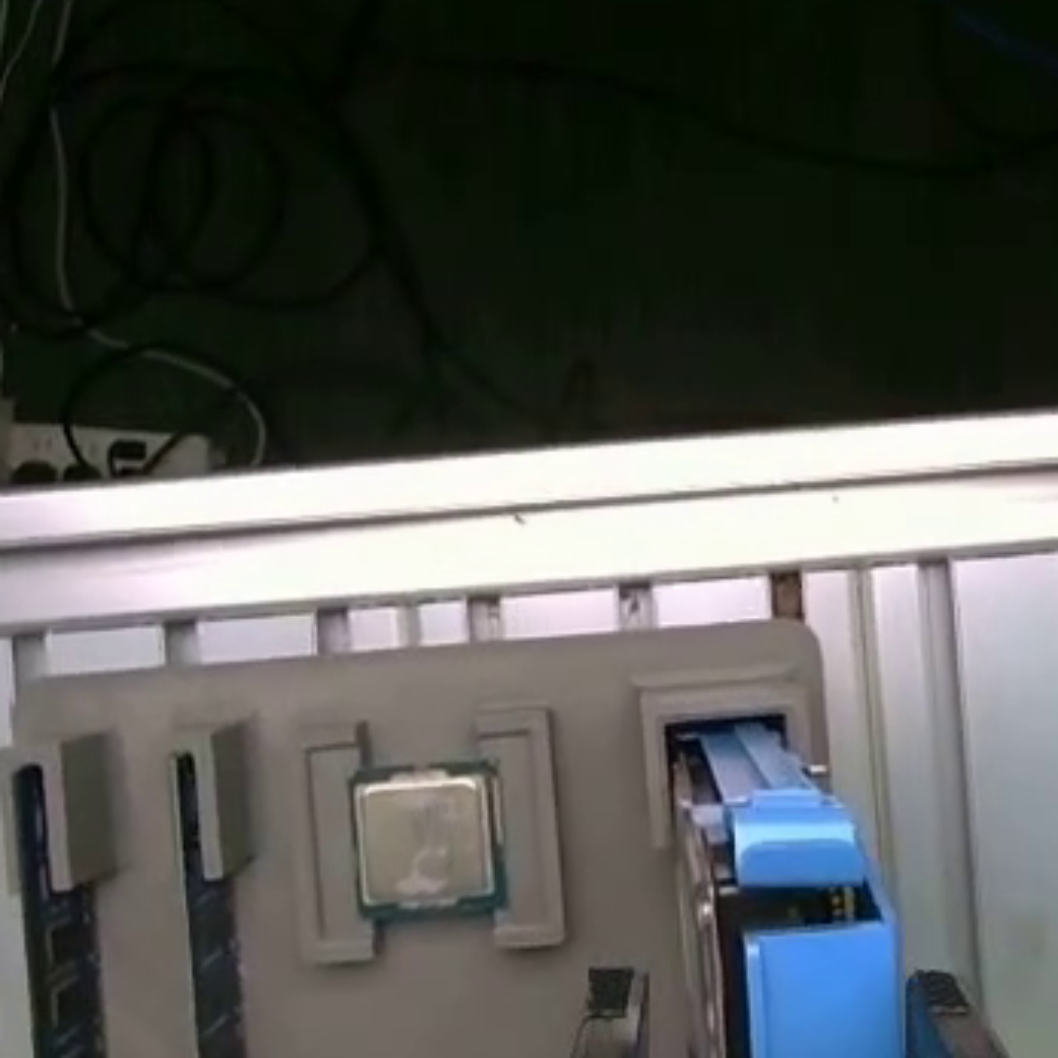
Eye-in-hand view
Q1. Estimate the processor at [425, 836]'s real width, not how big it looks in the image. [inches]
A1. 1.4

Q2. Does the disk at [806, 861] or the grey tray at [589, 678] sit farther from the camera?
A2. grey tray

